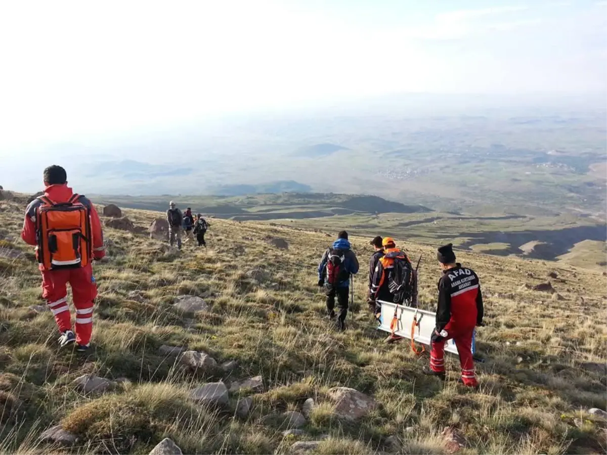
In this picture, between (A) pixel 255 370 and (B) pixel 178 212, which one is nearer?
(A) pixel 255 370

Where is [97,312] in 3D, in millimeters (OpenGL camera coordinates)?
(-3837, -1587, -7355)

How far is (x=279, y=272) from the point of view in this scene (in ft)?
50.7

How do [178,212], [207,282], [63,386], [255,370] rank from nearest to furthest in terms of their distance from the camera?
[63,386] < [255,370] < [207,282] < [178,212]

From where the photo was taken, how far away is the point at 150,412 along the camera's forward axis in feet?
13.5

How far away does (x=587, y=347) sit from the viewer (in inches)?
383

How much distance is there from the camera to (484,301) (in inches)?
632

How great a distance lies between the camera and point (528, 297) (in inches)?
784

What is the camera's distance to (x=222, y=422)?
447 cm

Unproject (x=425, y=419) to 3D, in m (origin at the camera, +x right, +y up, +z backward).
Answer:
(1.60, -2.52, -5.18)

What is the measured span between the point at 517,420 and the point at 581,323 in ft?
31.2

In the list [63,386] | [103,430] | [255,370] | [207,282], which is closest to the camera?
[103,430]

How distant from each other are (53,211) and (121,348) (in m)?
2.14

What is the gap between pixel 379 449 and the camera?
14.9 ft

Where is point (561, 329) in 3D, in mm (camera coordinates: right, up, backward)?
(7664, -3031, -11750)

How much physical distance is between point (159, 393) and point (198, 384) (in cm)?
78

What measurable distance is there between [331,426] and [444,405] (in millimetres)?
1931

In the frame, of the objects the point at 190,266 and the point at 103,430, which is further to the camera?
the point at 190,266

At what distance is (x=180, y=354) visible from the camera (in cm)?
602

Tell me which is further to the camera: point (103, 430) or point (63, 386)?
point (63, 386)

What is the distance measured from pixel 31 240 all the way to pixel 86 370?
6.81 ft

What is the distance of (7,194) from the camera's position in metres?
32.0

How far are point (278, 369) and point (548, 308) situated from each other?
1468 cm
